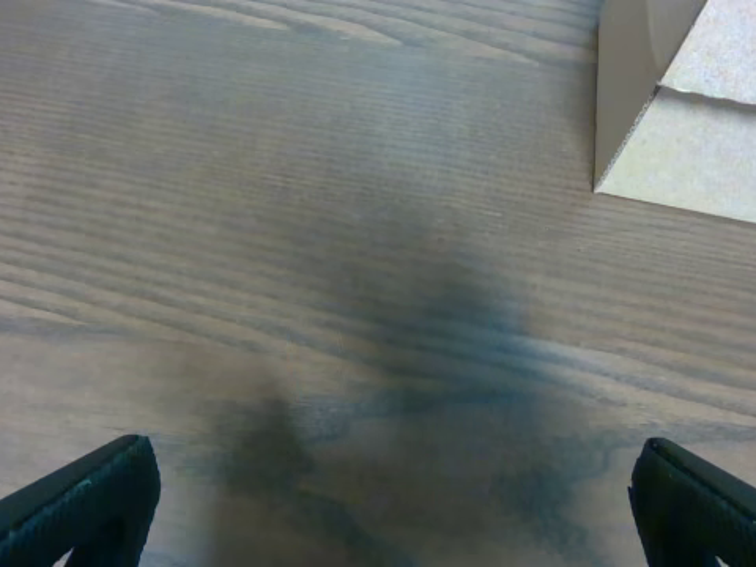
Counting only the direction the gripper points, the box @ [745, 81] is ahead of the jaw tips by 10.9 centimetres.
Centering the claw on the box means moving it 11.7 centimetres to the right and 5.9 centimetres up.
